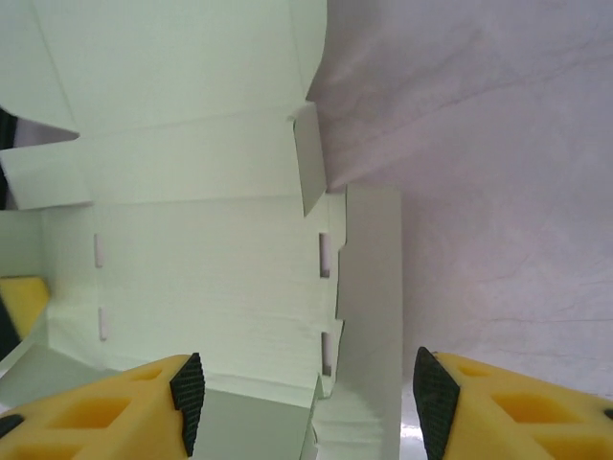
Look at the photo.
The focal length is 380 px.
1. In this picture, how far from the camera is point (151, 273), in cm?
21.2
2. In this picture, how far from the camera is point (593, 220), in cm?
13.3
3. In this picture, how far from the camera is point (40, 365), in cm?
23.5
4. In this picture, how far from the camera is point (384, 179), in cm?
16.0
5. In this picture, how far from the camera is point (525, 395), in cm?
6.9
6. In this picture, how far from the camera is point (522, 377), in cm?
7.4
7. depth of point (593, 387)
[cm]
13.6
